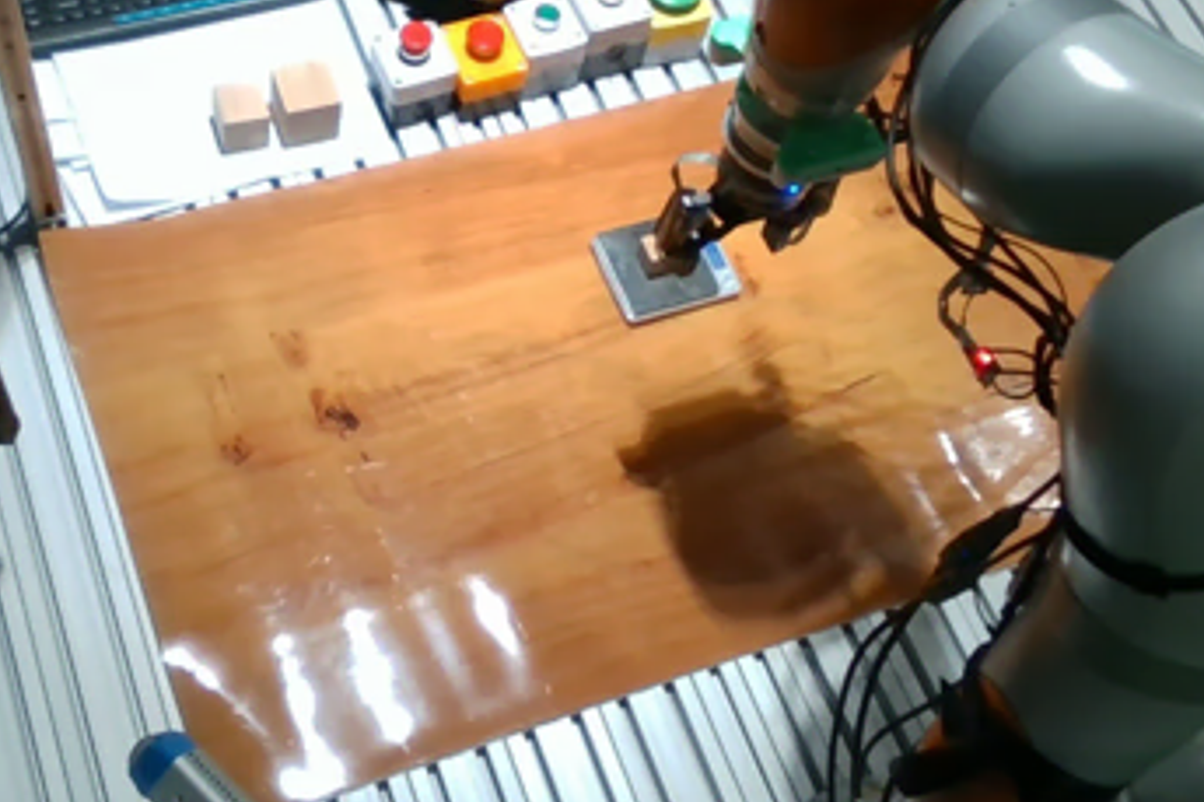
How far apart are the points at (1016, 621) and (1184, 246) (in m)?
0.29
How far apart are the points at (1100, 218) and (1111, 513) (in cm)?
16.4
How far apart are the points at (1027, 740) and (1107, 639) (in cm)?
9.0
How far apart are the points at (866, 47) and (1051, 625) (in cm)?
38.5
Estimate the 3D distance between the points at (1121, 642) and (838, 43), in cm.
41.5
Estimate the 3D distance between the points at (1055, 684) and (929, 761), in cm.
10.8
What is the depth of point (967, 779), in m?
0.95
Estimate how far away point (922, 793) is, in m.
0.98
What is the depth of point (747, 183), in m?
1.20
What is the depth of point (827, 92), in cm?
107.4
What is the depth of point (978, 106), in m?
0.85
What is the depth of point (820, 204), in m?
1.29
